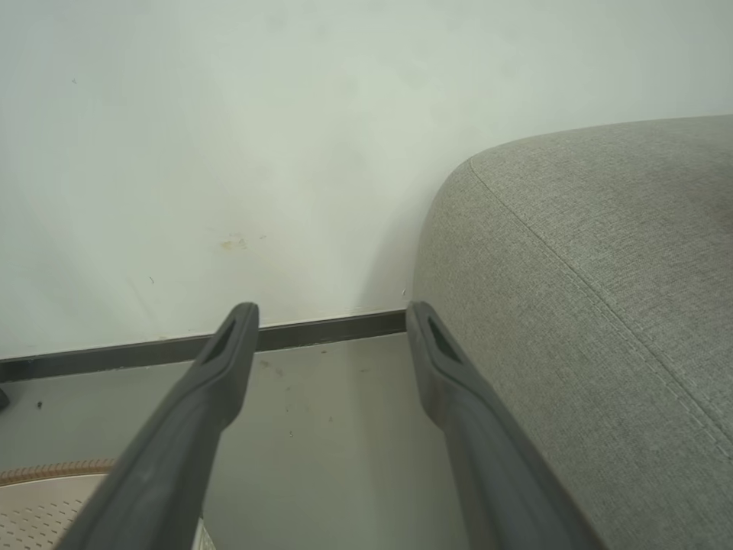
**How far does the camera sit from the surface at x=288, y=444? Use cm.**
Somewhere near 50 cm.

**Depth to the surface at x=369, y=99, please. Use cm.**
The surface at x=369, y=99 sits about 43 cm away.

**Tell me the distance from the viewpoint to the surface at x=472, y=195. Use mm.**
About 356 mm.

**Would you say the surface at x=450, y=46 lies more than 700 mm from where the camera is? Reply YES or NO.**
NO

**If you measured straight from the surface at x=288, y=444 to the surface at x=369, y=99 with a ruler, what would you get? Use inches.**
approx 18 in

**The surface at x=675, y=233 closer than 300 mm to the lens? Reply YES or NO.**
YES

